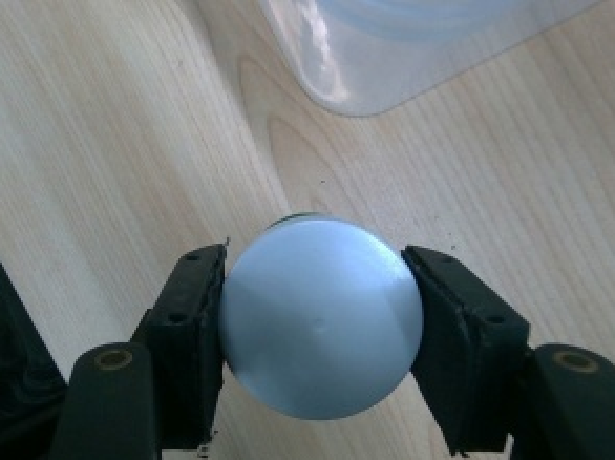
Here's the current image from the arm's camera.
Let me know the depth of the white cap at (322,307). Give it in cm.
Depth: 8.2 cm.
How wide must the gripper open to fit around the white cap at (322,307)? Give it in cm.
About 3.6 cm, judging by the image.
